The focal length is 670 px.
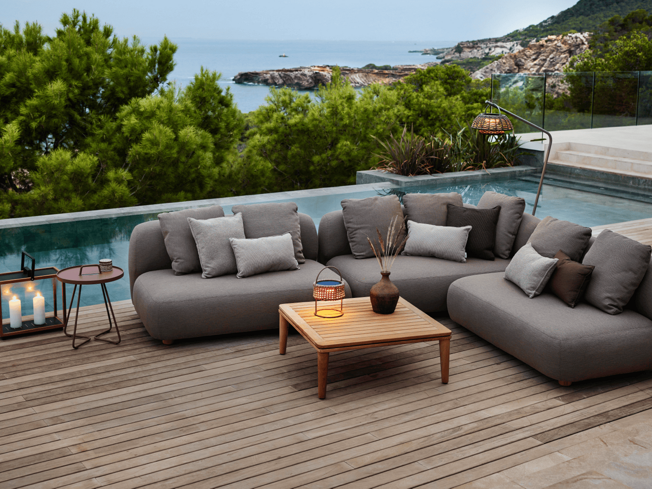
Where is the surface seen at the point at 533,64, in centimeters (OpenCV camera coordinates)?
(1206, -1044, 3875)

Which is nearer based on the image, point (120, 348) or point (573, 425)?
point (573, 425)

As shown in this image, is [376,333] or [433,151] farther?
[433,151]

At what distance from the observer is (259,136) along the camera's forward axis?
1208 centimetres

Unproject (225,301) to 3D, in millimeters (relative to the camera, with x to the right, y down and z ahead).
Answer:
(-617, 351, 4063)

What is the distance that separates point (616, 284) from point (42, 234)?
4.24 meters

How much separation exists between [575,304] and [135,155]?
8345mm

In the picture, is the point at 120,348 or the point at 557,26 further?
the point at 557,26

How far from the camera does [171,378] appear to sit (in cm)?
362

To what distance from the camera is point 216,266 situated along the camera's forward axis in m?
4.31

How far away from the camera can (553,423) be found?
3150 millimetres

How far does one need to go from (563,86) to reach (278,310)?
1130 cm

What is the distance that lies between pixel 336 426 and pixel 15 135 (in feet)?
28.6

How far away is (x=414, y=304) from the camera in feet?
14.7

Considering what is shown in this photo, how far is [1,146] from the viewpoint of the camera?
992 cm

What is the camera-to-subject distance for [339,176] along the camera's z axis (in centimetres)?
1260

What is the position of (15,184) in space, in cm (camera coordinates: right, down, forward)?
(-515, -100, 1102)

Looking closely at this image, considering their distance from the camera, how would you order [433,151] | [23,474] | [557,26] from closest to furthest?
[23,474] → [433,151] → [557,26]

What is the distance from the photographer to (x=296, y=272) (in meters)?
4.46

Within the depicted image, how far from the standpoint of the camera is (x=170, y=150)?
10.5 m

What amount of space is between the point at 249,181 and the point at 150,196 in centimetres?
198

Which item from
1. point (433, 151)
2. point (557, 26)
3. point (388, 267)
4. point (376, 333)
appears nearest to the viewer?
point (376, 333)

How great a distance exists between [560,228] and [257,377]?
2073 millimetres
